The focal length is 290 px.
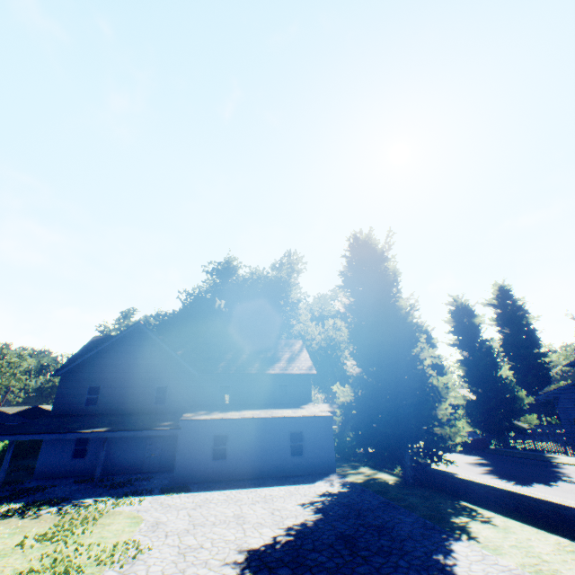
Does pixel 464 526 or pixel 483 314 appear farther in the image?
pixel 483 314

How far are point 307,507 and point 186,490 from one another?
23.2 ft

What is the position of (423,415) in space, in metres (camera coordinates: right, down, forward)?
(6.67, 6.28, 14.09)

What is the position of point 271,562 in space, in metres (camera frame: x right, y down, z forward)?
(-0.41, 7.23, 7.55)

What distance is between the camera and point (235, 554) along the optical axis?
805 cm

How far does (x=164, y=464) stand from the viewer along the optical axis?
2150 centimetres

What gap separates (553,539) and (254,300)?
38020mm

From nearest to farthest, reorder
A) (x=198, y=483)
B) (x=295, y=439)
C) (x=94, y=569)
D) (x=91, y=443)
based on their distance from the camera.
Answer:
(x=94, y=569)
(x=198, y=483)
(x=295, y=439)
(x=91, y=443)

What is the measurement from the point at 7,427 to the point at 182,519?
54054 mm

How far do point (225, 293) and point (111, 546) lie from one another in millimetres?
36996

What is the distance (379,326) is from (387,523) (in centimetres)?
968

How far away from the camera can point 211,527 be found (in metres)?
10.0

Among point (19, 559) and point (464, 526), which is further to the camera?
point (464, 526)

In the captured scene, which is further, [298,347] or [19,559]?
[298,347]

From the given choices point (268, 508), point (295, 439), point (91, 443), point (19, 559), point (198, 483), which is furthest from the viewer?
point (91, 443)

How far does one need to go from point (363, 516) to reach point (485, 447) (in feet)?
70.2

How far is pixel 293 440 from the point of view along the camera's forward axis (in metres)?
19.5

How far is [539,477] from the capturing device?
15914 mm

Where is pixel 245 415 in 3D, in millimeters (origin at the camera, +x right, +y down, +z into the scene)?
(-2852, 8739, 19625)

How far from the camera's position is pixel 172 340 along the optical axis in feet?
96.7

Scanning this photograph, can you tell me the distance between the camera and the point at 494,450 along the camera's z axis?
2594 cm

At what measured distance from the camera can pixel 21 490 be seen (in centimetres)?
1623

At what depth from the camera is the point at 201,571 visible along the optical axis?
7211 millimetres
